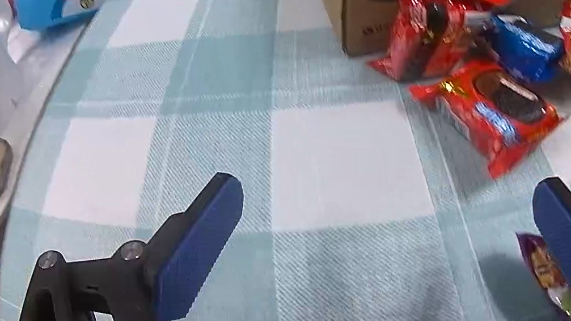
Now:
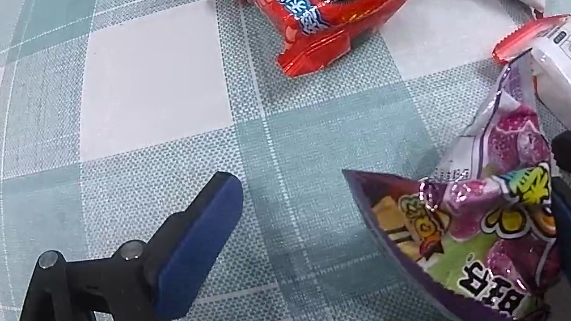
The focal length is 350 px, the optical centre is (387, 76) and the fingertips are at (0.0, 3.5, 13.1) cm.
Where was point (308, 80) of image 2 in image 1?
[493, 181]
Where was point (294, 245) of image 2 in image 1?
[484, 309]
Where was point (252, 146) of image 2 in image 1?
[452, 232]
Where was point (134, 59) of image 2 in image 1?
[330, 145]
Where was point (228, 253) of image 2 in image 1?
[432, 315]
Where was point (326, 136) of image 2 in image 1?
[509, 227]
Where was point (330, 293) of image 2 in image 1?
out of view
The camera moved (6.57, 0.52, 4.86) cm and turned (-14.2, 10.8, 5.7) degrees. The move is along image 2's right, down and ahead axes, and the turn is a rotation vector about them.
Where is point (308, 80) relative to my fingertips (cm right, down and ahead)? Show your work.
In image 1: (493, 181)
Lens distortion: too large to triangulate
Estimated depth ≈ 16.7 cm
Right of the camera = (x - centre x) × depth / focal length = (308 - 387) × 16.7 / 350 = -3.8 cm
Down from the camera = (y - centre y) × depth / focal length = (80 - 76) × 16.7 / 350 = 0.2 cm
Offset = (right, down, depth) - fingertips = (-3.8, 0.2, 16.7) - (0.0, 3.5, 13.1) = (-3.8, -3.3, 3.6) cm
Would closing now pinch that exact spot? no
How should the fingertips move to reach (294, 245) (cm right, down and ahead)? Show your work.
In image 1: (484, 309)
Lens distortion: too large to triangulate
Estimated depth ≈ 12.5 cm
Right of the camera ≈ -3.7 cm
Down from the camera ≈ 6.7 cm
Offset = (right, down, depth) - fingertips = (-3.7, 6.7, 12.5) - (0.0, 3.5, 13.1) = (-3.7, 3.2, -0.6) cm
Would closing now pinch that exact spot? no
